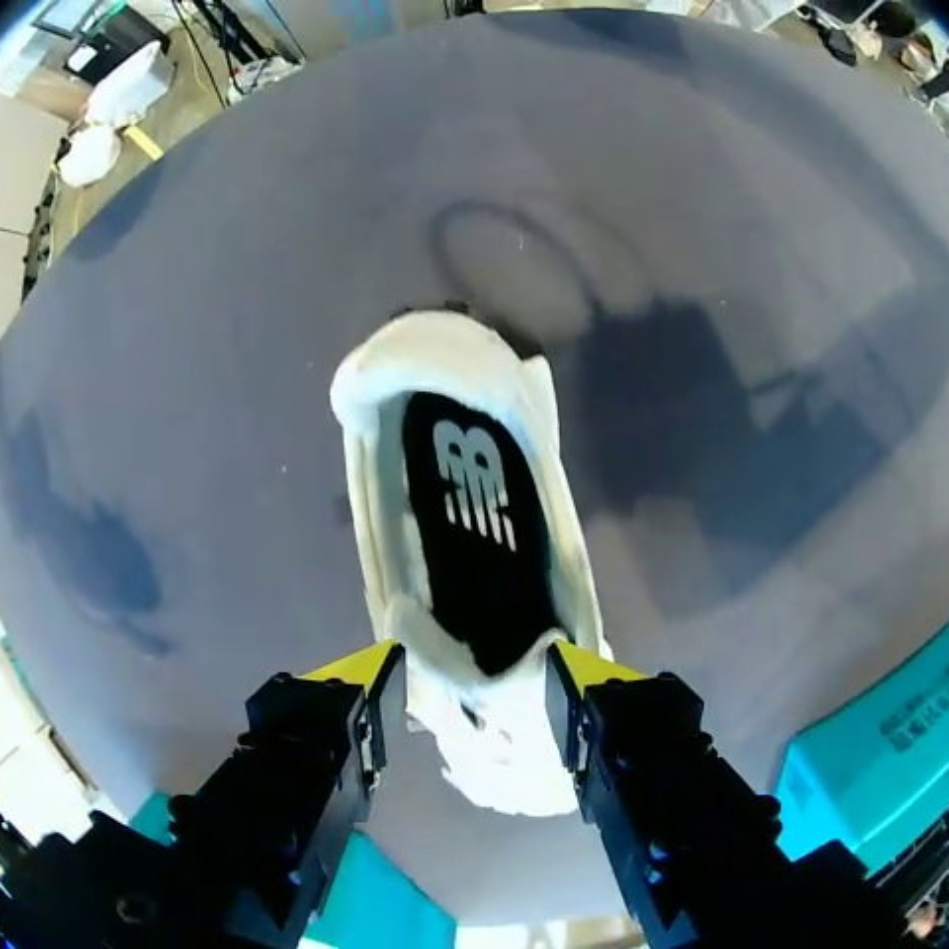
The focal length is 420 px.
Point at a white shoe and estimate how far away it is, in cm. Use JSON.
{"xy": [465, 515], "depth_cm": 18.1}
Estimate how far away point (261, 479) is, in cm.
22.8
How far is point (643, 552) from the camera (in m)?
0.221
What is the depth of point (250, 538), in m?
0.236
